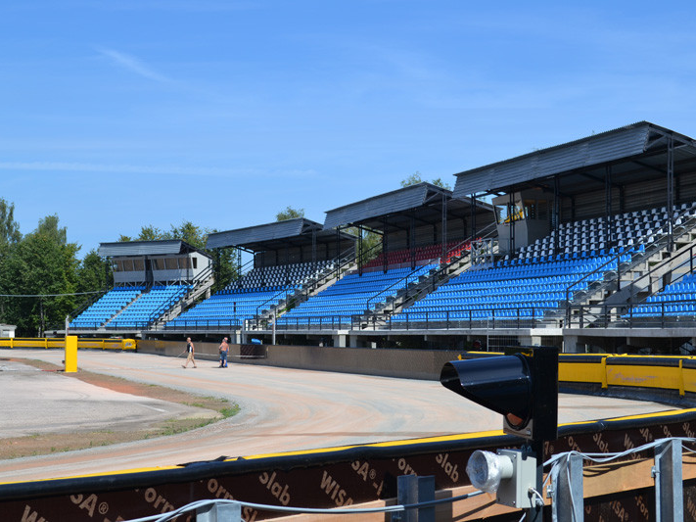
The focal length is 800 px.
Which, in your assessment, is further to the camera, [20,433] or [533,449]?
[20,433]

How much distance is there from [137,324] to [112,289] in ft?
42.5

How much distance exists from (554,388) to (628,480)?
207 cm

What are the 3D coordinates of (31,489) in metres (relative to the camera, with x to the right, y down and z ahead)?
(-1.30, 0.94, 3.29)

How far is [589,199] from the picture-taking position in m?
40.9

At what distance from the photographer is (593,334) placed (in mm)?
27193

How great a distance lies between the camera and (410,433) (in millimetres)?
14356

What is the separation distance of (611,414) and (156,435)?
9.07 meters

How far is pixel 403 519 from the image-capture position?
433 centimetres

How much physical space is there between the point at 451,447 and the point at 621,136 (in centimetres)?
3066

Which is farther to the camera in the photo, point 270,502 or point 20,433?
point 20,433

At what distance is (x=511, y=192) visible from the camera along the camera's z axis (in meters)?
41.8

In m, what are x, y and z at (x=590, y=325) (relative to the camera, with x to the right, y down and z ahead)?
(8.73, 2.32, 28.74)

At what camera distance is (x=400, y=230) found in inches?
2256

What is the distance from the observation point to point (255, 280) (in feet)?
217

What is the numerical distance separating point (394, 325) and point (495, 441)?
110ft

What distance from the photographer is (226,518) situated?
11.9 feet

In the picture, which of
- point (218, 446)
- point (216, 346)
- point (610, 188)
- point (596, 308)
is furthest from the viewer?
point (216, 346)

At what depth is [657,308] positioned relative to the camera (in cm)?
2697

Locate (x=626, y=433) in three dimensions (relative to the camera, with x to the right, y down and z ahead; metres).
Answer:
(1.94, 1.20, 5.57)

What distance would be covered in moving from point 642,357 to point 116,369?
2520 cm

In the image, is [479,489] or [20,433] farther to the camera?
[20,433]

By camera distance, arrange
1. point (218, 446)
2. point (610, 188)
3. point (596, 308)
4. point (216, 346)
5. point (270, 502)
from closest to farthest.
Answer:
point (270, 502), point (218, 446), point (596, 308), point (610, 188), point (216, 346)
